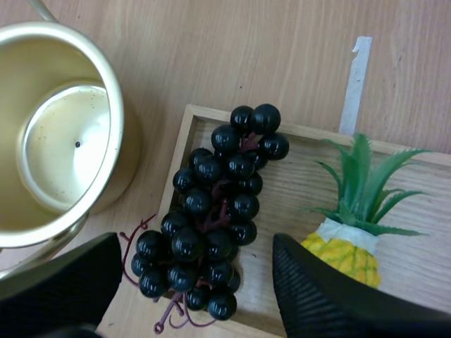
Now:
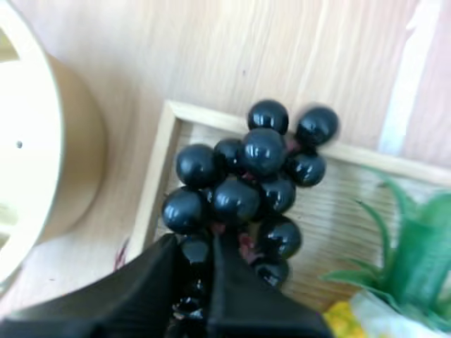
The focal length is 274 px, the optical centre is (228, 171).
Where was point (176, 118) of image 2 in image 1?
[194, 116]
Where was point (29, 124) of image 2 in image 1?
[86, 129]
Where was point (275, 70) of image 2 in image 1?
[262, 84]
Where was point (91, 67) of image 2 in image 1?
[132, 88]
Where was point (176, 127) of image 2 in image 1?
[194, 124]
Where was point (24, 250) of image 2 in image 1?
[95, 194]
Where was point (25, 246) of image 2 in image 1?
[96, 191]
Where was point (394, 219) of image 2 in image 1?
hidden
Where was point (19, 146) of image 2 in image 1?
[77, 146]
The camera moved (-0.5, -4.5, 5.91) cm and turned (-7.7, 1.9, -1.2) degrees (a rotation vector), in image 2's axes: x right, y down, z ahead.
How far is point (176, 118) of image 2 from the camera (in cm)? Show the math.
Same point in image 1: (194, 116)
Lens distortion: small
With the camera's turn undone = (194, 116) rotated by (7.7, -1.9, 1.2) degrees = (185, 75)
Shift in y = 75 - 118 = -43 px
Pixels from centre = 75 - 171 = -96 px
Depth = (focal length * move down - pixels from centre * move ahead) / shift = (274 * (-4.5) - (-96) * 5.91) / (-43) = (-1233 - (-567.36)) / (-43) = -665.64 / (-43) = 15.5 cm
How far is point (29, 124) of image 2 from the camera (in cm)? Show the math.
Same point in image 1: (86, 129)
Lens distortion: small
With the camera's turn undone = (86, 129) rotated by (7.7, -1.9, 1.2) degrees = (71, 86)
Shift in x = 71 - 29 = 42 px
Pixels from centre = 71 - 228 = -157 px
Depth = (focal length * move right - pixels from centre * move ahead) / shift = (274 * (-0.5) - (-157) * 5.91) / 42 = (-137 - (-927.87)) / 42 = 790.87 / 42 = 18.8 cm
